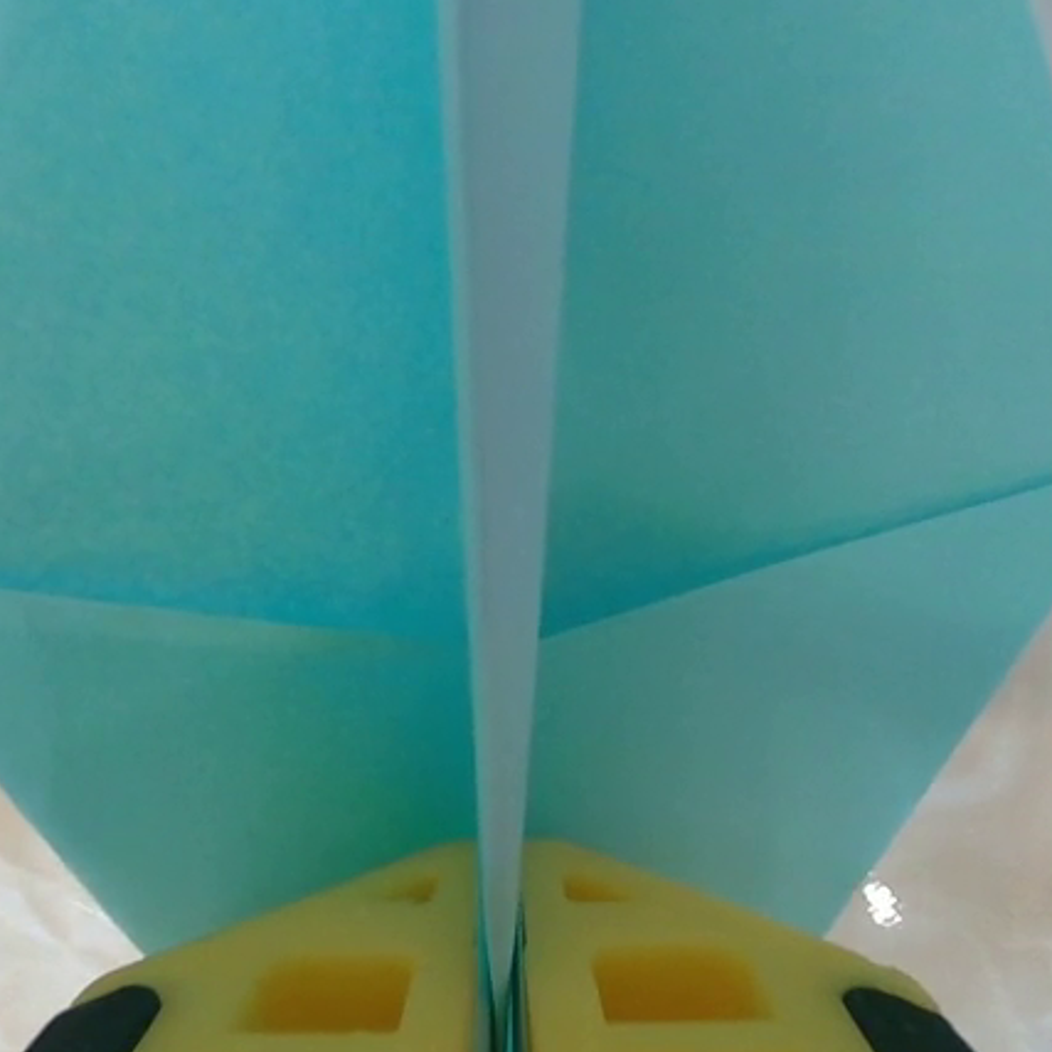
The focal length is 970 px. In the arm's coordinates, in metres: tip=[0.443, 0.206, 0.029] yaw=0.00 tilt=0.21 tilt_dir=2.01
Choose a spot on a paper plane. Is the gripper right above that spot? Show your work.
Paper plane: at (205, 388)
Going straight down, the gripper lands at: (517, 794)
Error right in the picture ≈ -0.031 m
Error up in the picture ≈ 0.046 m
Picture right, in the arm's axes = (cos(yaw), sin(yaw)) = (cos(0.00), sin(0.00)) = (1.000, 0.000)
Picture up, in the arm's axes = (-sin(yaw), cos(yaw)) = (0.000, 1.000)
Move = error right * picture right + error up * picture up = -0.031 * (1.000, 0.000) + 0.046 * (0.000, 1.000) = (-0.031, 0.046) m
Target = tip + move = (0.443, 0.206) + (-0.031, 0.046) = (0.412, 0.252) m
Length of the move = sqrt((-0.031)^2 + 0.046^2) = 0.055 m
Lined up (within 0.02 m)? 0.055 >= 0.02, so no
